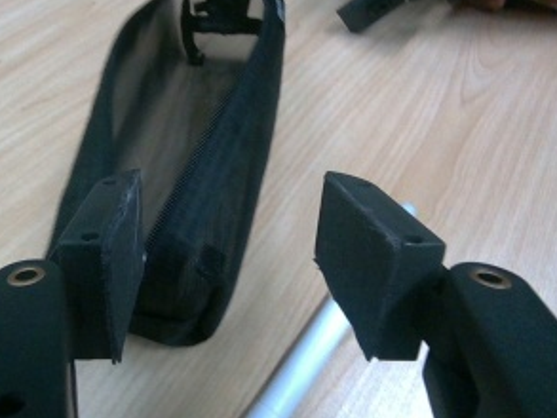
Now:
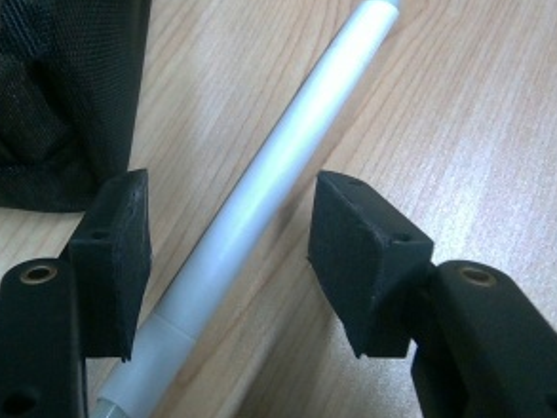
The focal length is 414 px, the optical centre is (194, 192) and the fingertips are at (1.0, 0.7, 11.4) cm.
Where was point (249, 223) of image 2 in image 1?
[322, 349]
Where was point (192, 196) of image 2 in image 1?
[278, 326]
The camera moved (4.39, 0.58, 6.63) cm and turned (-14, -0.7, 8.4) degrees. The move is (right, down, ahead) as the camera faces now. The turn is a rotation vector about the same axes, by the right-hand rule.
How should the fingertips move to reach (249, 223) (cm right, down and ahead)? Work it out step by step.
In image 1: (322, 349)
Lens distortion: small
With the camera's turn undone = (322, 349) rotated by (14, 0.7, -8.4) degrees = (334, 223)
Parallax in x = 334 - 249 = 85 px
Pixels from centre = 334 - 194 = 140 px
Depth = (focal length × move right - pixels from centre × move ahead) / parallax = (414 × 4.39 - 140 × 6.63) / 85 = (1817.46 - 928.2) / 85 = 889.26 / 85 = 10.5 cm
Right of the camera = (x - centre x) × depth / focal length = (249 - 194) × 10.5 / 414 = 1.4 cm
Down from the camera = (y - centre y) × depth / focal length = (223 - 192) × 10.5 / 414 = 0.8 cm
Offset = (right, down, depth) - fingertips = (1.4, 0.8, 10.5) - (1.0, 0.7, 11.4) = (0.4, 0.1, -0.9) cm
Between the fingers? yes
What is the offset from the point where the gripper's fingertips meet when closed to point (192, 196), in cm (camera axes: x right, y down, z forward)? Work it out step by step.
In image 1: (278, 326)
Lens distortion: small
With the camera's turn undone = (278, 326) rotated by (14, 0.7, -8.4) degrees = (290, 208)
Parallax in x = 290 - 192 = 98 px
Pixels from centre = 290 - 194 = 96 px
Depth = (focal length × move right - pixels from centre × move ahead) / parallax = (414 × 4.39 - 96 × 6.63) / 98 = (1817.46 - 636.48) / 98 = 1180.98 / 98 = 12.1 cm
Right of the camera = (x - centre x) × depth / focal length = (192 - 194) × 12.1 / 414 = -0.1 cm
Down from the camera = (y - centre y) × depth / focal length = (196 - 192) × 12.1 / 414 = 0.1 cm
Offset = (right, down, depth) - fingertips = (-0.1, 0.1, 12.1) - (1.0, 0.7, 11.4) = (-1.1, -0.6, 0.7) cm
Between the fingers? maybe
